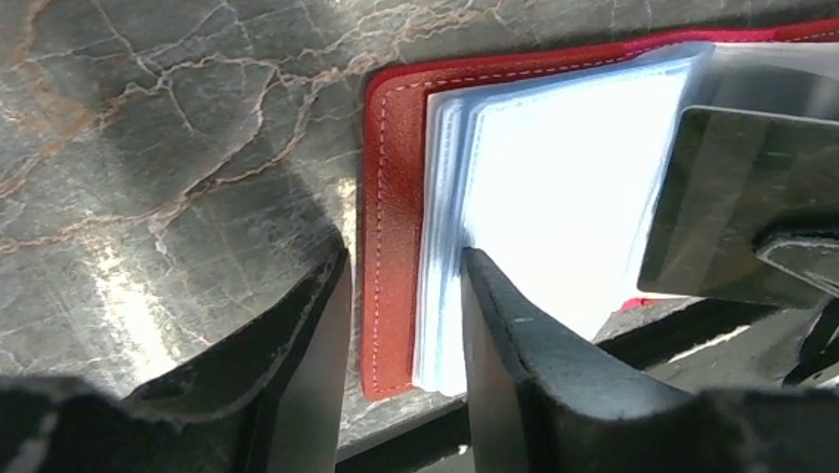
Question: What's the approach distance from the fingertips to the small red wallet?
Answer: Roughly 0.013 metres

